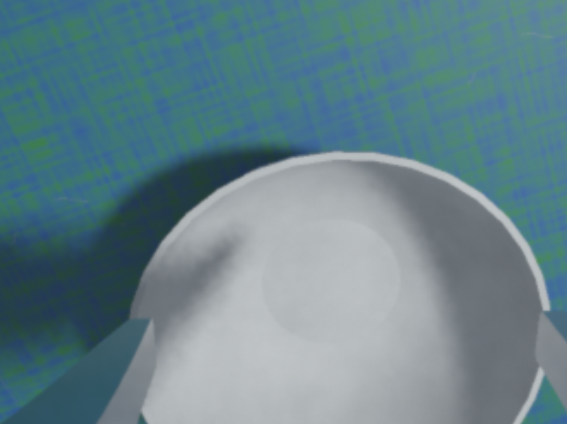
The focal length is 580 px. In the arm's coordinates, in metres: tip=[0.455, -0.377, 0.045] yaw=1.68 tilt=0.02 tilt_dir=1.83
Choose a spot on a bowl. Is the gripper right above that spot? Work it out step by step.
Bowl: at (342, 318)
Going straight down, the gripper lands at: (318, 175)
Error right in the image ≈ 0.014 m
Error up in the image ≈ -0.087 m
Image right, in the arm's axes = (cos(yaw), sin(yaw)) = (cos(1.68), sin(1.68)) = (-0.109, 0.994)
Image up, in the arm's axes = (-sin(yaw), cos(yaw)) = (-0.994, -0.109)
Move = error right × image right + error up × image up = 0.014 × (-0.109, 0.994) + (-0.087) × (-0.994, -0.109) = (0.085, 0.023) m
Goal = tip + move = (0.455, -0.377) + (0.085, 0.023) = (0.540, -0.354) m
Distance to move = √(0.085² + 0.023²) = 0.088 m
Lined up (within 0.02 m)? 0.088 ≥ 0.02, so no
